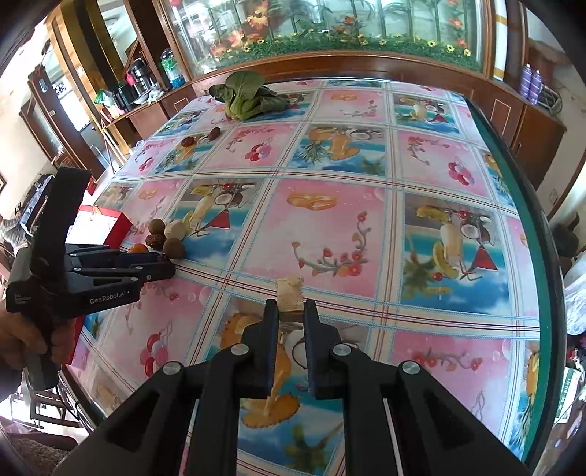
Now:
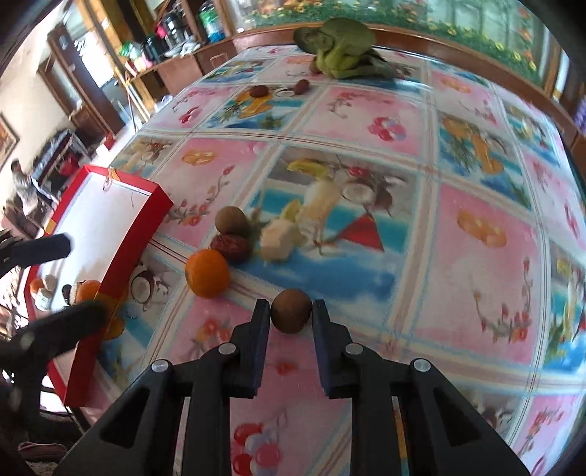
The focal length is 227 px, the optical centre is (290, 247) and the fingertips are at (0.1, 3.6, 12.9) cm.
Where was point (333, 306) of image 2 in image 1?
[198, 261]
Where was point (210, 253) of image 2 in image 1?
[141, 242]
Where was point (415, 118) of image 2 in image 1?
[285, 137]
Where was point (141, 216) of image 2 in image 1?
[112, 232]
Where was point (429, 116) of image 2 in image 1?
[298, 132]
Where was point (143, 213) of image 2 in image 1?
[113, 230]
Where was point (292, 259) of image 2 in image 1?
[183, 241]
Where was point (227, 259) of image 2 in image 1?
[150, 246]
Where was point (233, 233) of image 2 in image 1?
[156, 233]
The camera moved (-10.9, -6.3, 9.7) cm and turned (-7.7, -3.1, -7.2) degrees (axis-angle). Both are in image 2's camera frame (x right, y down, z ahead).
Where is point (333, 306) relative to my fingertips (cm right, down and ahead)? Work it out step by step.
Same point in image 1: (198, 261)
Lens distortion: too large to triangulate
Estimated depth ≈ 13.2 cm
Right of the camera ≈ 2.6 cm
Down from the camera ≈ 3.6 cm
Offset = (right, down, depth) - fingertips = (2.6, 3.6, 13.2) - (0.1, 3.6, 12.9) = (2.5, 0.0, 0.3) cm
If I closed now, would that point be between the fingertips? maybe
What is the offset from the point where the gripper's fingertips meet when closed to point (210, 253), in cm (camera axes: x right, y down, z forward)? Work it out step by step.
Same point in image 1: (141, 242)
Lens distortion: too large to triangulate
Estimated depth ≈ 13.5 cm
Right of the camera ≈ -5.0 cm
Down from the camera ≈ 0.4 cm
Offset = (right, down, depth) - fingertips = (-5.0, 0.4, 13.5) - (0.1, 3.6, 12.9) = (-5.1, -3.2, 0.6) cm
If I closed now, would that point be between the fingertips? no
